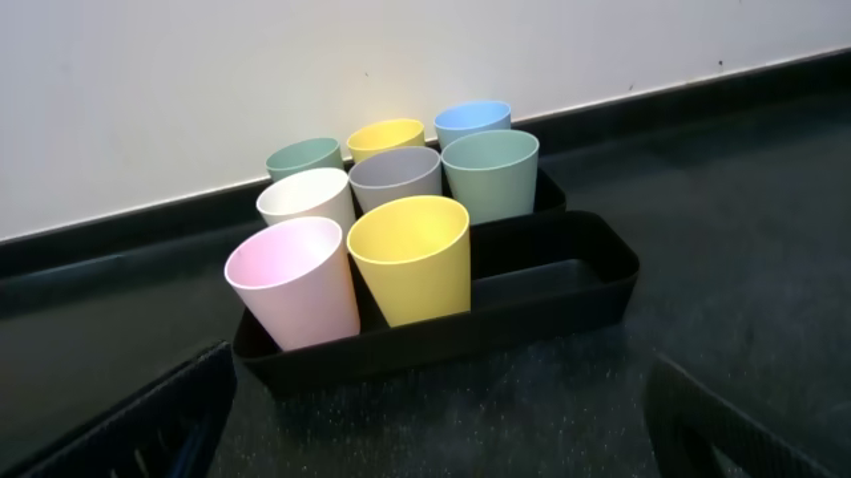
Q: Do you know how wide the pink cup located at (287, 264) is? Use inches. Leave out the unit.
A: 2.6
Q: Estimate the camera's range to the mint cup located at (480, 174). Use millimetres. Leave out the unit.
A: 327
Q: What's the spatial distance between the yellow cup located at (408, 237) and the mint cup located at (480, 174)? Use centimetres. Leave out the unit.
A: 7.5
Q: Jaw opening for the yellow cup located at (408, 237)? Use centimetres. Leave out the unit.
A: 6.7
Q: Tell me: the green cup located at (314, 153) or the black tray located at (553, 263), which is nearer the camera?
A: black tray
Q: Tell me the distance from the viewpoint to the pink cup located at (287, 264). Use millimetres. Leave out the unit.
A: 306
